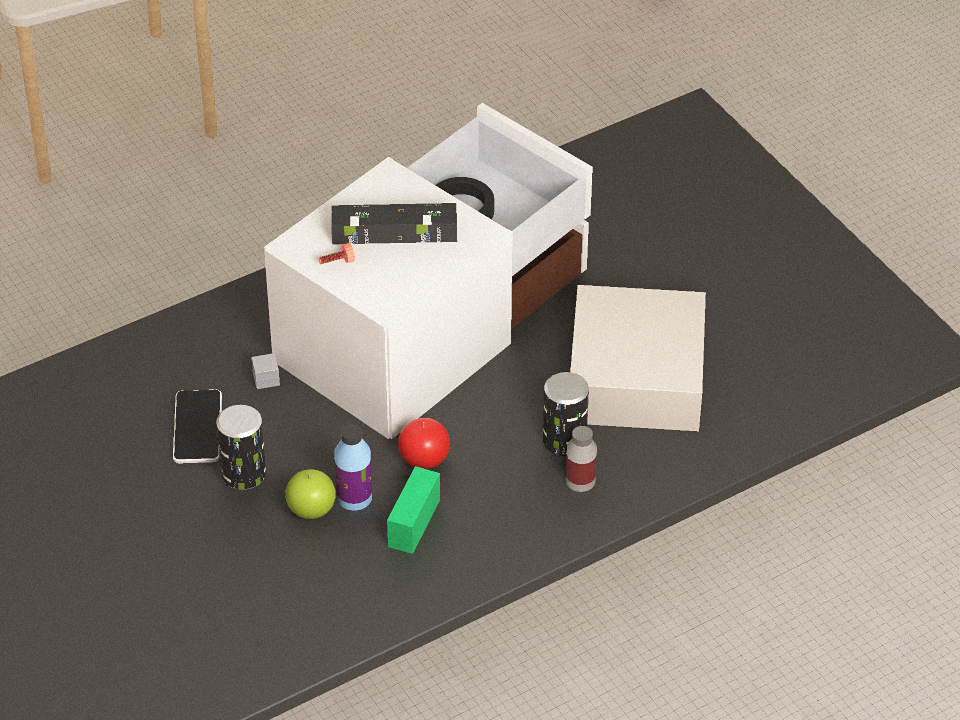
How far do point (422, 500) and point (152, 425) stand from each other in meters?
0.465

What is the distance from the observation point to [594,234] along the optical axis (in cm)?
439.9

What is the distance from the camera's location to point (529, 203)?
4.263 m

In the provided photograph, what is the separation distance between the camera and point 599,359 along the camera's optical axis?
408.1cm

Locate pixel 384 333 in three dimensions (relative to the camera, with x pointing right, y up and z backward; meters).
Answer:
(-0.139, 0.039, -3.921)

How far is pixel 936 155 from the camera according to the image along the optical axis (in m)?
5.902

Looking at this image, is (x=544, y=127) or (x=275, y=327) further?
(x=544, y=127)

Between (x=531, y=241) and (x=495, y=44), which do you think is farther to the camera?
(x=495, y=44)

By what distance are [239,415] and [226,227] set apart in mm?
1835

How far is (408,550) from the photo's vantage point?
3.924m

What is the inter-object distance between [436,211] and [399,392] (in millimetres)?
276

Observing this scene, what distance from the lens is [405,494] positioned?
154.60 inches

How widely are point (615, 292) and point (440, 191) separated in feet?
1.041

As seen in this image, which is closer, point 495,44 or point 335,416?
point 335,416

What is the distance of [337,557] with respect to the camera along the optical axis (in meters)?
3.921

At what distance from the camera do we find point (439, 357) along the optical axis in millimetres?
4071

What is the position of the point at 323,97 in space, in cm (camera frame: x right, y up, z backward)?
(-35.0, 58.7, -603.6)

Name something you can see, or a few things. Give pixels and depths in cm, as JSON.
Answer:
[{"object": "bolt", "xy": [339, 255], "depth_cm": 399.3}, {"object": "bottle", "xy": [353, 469], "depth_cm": 391.9}]
